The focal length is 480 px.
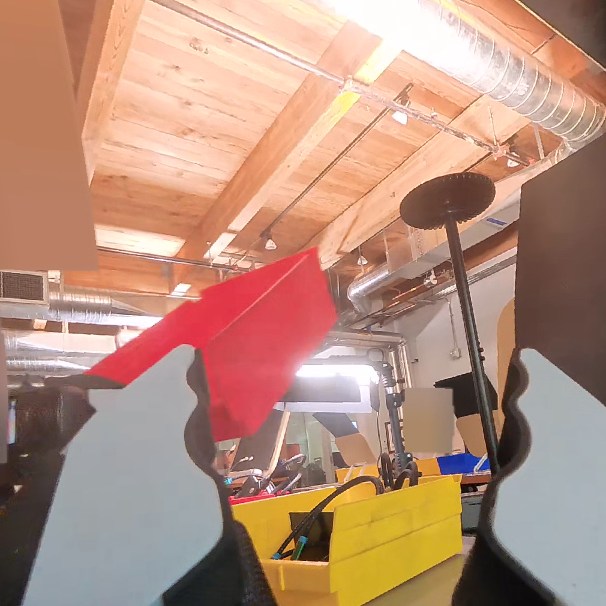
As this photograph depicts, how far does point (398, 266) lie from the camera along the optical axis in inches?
186.30

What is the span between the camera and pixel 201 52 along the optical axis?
10.994ft

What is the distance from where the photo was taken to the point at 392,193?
4.58 m

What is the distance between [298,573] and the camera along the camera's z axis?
432 millimetres

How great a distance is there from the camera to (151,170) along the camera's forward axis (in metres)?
4.44

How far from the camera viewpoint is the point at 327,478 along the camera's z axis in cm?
476.5

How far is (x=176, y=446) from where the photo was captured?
9.0 cm
